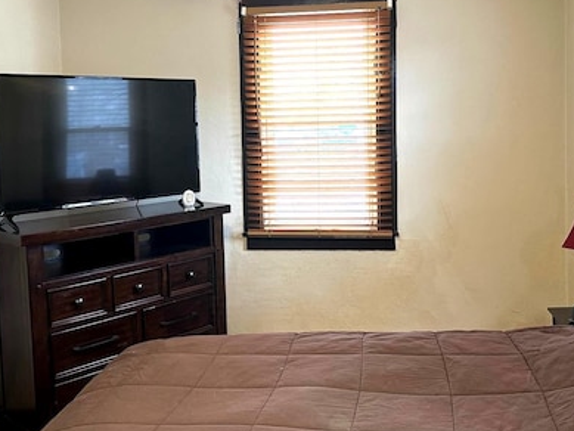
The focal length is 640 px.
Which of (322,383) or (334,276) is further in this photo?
(334,276)

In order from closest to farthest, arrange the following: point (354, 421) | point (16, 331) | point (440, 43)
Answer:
point (354, 421) → point (16, 331) → point (440, 43)

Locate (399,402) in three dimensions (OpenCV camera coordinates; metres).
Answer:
(0.30, 0.50, 1.74)

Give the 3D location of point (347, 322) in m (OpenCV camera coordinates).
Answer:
(0.35, 0.62, 3.75)

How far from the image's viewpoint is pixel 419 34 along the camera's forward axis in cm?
347

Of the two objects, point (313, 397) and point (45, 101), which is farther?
point (45, 101)

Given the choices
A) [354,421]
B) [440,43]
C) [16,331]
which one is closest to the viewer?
[354,421]

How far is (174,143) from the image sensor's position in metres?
3.45

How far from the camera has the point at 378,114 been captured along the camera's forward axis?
11.6 feet

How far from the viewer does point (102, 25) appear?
3.67 metres

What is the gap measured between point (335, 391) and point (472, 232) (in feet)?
6.67

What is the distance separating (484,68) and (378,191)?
35.2 inches

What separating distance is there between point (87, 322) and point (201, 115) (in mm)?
1364

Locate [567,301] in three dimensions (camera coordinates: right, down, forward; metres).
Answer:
(1.54, 0.47, 3.52)

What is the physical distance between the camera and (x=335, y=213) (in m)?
3.66

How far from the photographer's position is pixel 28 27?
338cm

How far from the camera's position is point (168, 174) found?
3.46 metres

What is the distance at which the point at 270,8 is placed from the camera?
3.50 meters

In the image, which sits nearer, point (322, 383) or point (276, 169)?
point (322, 383)

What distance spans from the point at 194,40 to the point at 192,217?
3.55 ft

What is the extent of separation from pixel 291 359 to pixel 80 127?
1.70m

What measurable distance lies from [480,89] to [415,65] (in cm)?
38

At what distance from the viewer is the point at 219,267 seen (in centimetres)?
344
